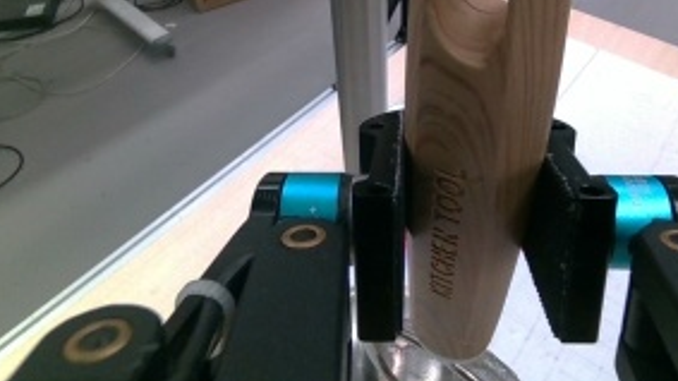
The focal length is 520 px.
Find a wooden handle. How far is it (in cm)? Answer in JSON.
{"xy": [485, 41], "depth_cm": 8.0}
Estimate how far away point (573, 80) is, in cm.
63.4
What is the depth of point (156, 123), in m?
1.475
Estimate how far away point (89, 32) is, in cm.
176.3
